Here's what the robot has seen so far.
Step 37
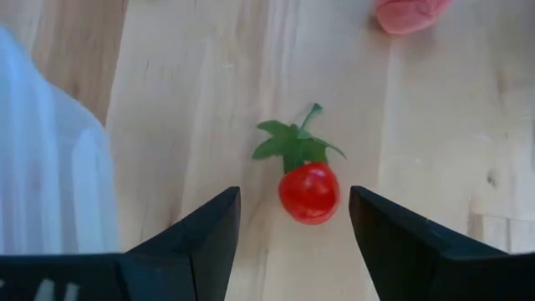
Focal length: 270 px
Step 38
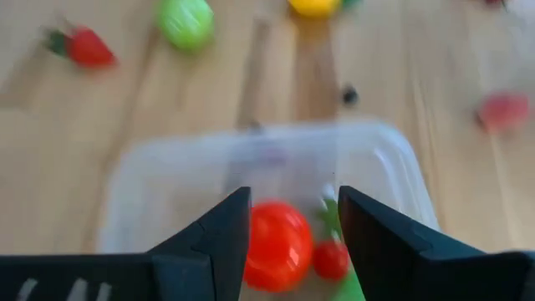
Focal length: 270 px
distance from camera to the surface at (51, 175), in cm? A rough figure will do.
I'd say 21 cm.
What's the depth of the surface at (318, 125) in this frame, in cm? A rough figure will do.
I'd say 24 cm.
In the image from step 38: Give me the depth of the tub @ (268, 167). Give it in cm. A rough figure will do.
It's 22 cm away.
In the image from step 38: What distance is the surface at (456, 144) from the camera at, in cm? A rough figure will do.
It's roughly 23 cm from the lens.
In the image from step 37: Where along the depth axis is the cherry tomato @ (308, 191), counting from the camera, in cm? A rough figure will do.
Its depth is about 11 cm.
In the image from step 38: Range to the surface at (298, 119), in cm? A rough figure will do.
Close to 24 cm.
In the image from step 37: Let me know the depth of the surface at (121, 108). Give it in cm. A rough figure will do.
Depth: 13 cm.
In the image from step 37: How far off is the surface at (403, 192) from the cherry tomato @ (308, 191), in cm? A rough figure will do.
It comes to 5 cm.
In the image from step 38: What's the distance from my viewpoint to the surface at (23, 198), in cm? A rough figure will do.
Depth: 21 cm.
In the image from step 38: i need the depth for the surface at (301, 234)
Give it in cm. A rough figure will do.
About 16 cm.
